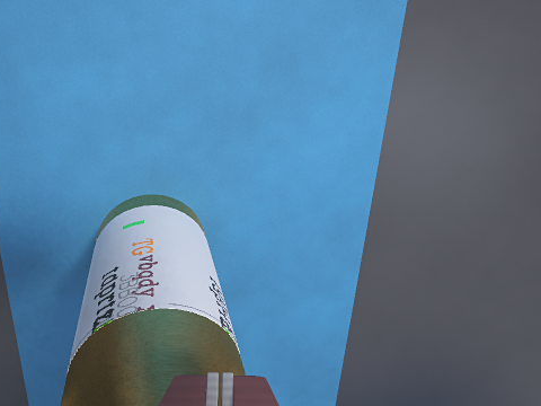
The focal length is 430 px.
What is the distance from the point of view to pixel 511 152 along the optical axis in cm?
26.8

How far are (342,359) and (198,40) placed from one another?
8.82 inches

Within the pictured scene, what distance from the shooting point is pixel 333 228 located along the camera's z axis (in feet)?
0.832

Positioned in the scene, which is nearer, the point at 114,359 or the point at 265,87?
the point at 114,359

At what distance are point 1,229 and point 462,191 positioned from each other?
0.259 m

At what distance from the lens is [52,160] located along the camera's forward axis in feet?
0.643

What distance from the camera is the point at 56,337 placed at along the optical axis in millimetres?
232

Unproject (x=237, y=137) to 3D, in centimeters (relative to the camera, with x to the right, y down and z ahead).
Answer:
(-1.7, -3.4, 21.7)

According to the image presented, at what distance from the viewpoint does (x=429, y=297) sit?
297 mm

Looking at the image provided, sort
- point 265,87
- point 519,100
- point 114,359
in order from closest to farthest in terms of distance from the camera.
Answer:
1. point 114,359
2. point 265,87
3. point 519,100

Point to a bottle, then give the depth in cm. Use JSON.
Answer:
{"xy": [149, 309], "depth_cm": 12.8}

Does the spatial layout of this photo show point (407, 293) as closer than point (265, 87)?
No

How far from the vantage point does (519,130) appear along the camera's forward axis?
26.4cm

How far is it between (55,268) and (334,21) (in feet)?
0.619

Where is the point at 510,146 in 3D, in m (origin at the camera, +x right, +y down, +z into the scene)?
(0.142, -0.034, 0.266)

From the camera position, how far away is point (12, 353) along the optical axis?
9.04 inches

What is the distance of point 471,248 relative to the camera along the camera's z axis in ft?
0.952

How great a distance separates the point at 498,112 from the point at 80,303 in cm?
25.9
